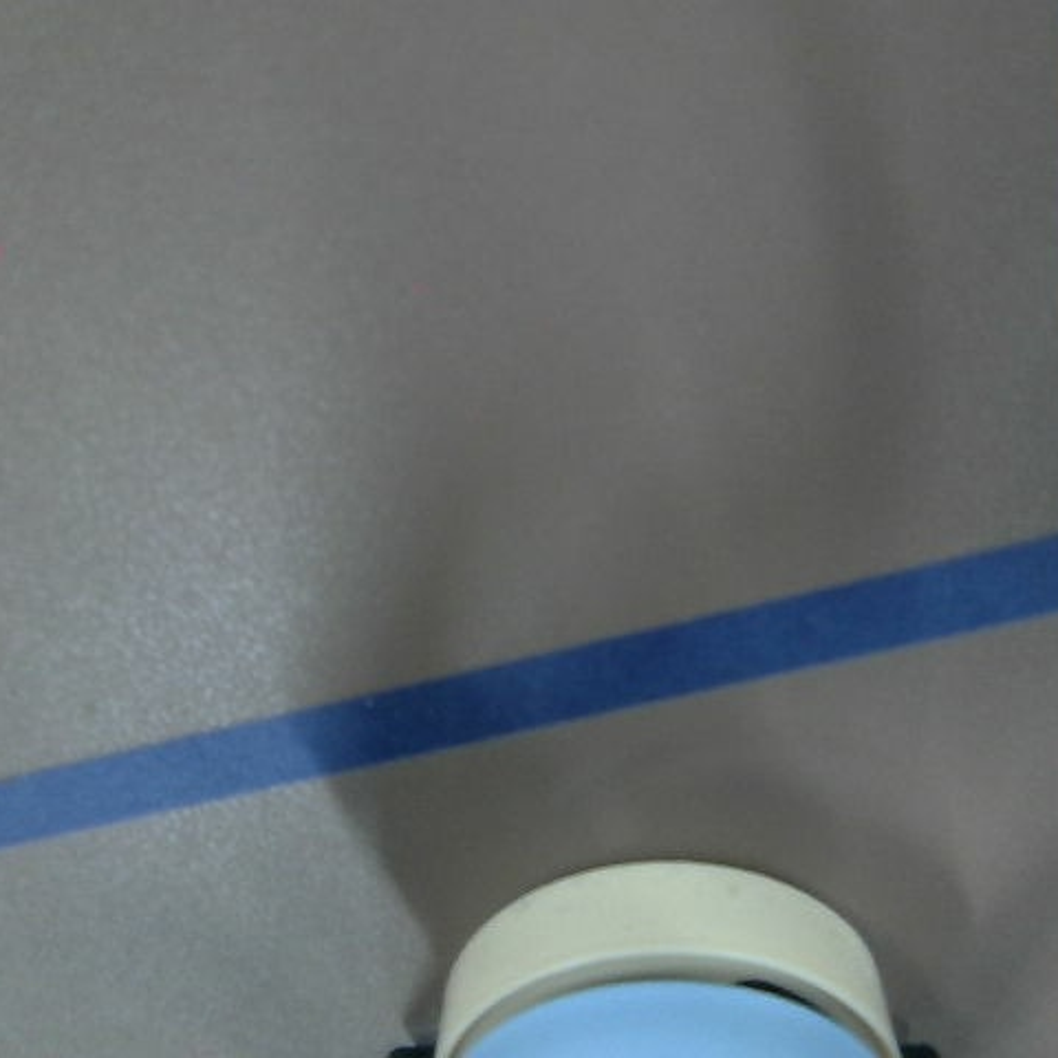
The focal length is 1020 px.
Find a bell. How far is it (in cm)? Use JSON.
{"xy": [660, 973], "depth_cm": 11.9}
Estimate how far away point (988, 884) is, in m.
0.140
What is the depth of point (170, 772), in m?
0.131
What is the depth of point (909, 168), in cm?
9.6
